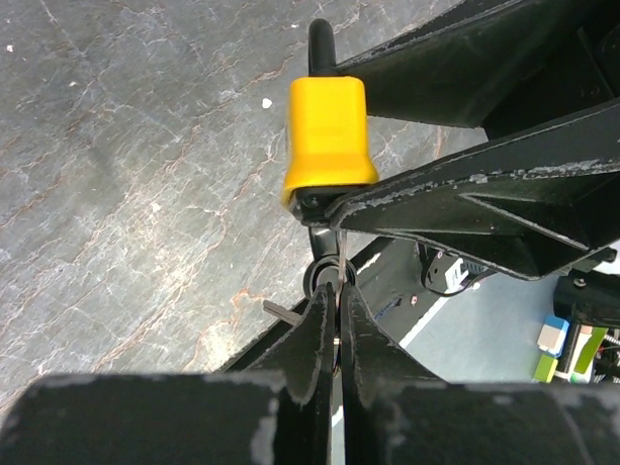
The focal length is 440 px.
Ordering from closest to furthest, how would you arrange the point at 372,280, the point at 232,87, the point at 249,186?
the point at 232,87
the point at 249,186
the point at 372,280

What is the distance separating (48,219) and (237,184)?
107 millimetres

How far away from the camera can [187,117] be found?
0.849 feet

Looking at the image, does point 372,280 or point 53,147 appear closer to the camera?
point 53,147

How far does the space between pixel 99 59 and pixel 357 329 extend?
20.0cm

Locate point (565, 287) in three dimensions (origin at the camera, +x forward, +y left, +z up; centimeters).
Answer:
(75.8, -46.6, -10.0)

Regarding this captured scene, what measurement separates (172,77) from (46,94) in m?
0.062

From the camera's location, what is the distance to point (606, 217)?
12.4 centimetres

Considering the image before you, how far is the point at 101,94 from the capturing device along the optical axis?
0.227 metres

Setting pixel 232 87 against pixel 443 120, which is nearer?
pixel 443 120

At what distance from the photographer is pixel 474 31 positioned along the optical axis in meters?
0.130

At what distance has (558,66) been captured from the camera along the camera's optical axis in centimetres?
14.4

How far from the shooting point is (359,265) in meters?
0.389

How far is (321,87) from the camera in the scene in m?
0.127

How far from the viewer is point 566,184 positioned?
0.121 meters

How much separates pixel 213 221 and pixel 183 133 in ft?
0.188

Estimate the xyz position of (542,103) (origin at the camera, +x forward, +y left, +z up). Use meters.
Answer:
(0.151, -0.084, 0.046)

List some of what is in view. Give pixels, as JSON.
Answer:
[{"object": "key", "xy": [342, 258]}]
